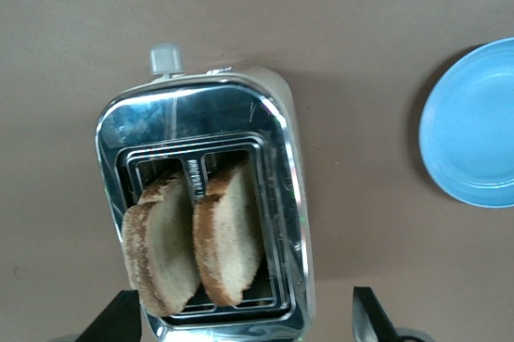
To set a sponge in the same half of the image as the blue plate at column 493, row 126, should the robot put it in the left or right half?
=> Right
Suppose the toaster stays put and the gripper edges right from the camera's view. Does the gap between them shrink?
=> No
Assuming grippers parked at each side edge of the image and the closer one picks things up, will the right gripper pick up the blue plate at column 493, row 126?
=> Yes
